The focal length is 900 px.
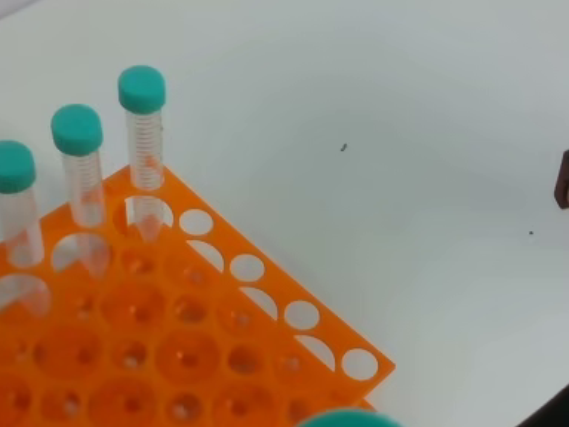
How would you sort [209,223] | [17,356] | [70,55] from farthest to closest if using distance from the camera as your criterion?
[70,55] > [209,223] > [17,356]

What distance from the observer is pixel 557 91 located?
567 mm

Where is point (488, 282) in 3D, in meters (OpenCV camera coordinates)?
(0.104, 0.035, 0.461)

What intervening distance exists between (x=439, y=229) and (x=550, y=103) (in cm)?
13.5

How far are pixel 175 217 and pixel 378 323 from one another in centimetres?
11.1

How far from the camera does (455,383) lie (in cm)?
41.9

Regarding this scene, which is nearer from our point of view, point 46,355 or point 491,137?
point 46,355

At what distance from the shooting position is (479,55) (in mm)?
580

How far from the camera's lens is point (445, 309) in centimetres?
44.6

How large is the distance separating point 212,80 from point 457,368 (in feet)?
0.732

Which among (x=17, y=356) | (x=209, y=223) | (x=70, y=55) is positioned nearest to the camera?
(x=17, y=356)

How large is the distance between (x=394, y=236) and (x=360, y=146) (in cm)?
6.6

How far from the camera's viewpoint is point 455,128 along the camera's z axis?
0.534m

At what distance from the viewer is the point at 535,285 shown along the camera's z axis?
464 millimetres

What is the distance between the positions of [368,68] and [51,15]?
19.4cm

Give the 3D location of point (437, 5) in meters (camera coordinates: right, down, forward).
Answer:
(0.101, -0.137, 0.609)

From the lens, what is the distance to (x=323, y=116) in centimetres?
52.6

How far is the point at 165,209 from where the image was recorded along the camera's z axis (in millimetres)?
444

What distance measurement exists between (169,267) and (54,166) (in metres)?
0.103

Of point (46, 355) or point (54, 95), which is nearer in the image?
point (46, 355)

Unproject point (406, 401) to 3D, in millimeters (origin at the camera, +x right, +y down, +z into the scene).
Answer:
(56, 86, 410)

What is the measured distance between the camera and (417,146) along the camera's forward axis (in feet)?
1.705

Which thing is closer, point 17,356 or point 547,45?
point 17,356
